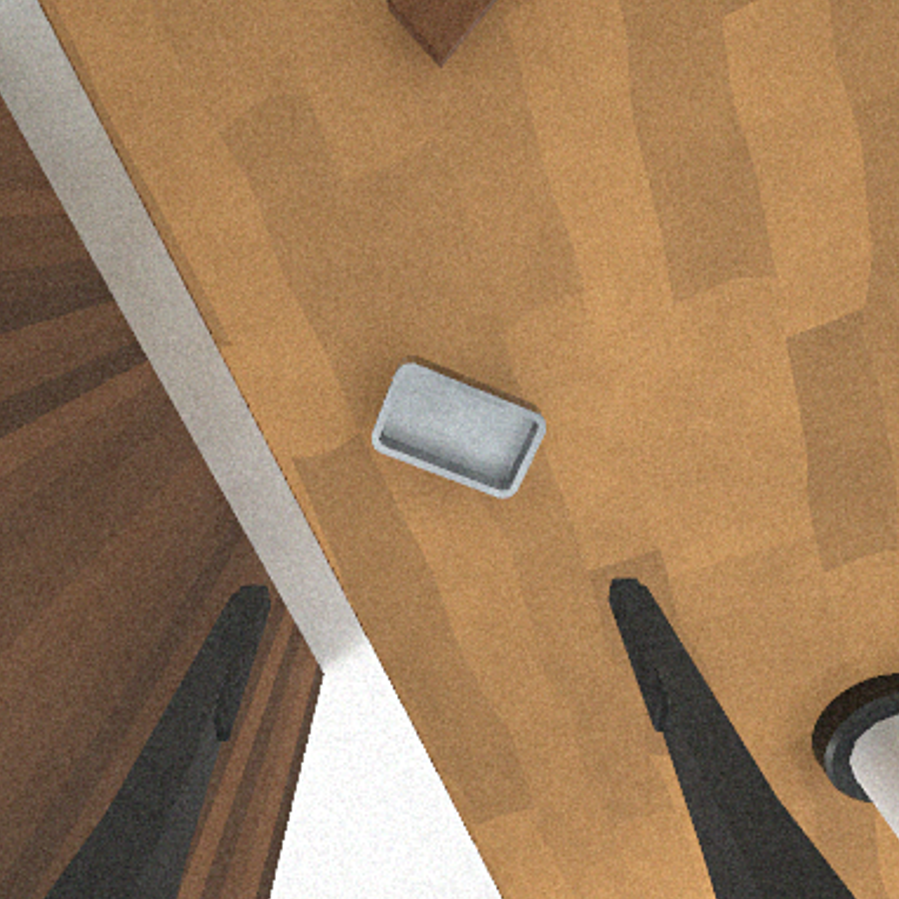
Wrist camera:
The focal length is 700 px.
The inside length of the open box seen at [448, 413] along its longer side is 2.9 in.
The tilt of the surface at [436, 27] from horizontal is 1°.
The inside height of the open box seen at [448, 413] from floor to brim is 0.6 in.
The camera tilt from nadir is 19°.
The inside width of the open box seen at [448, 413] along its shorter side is 1.6 in.
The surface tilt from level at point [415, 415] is 0°.
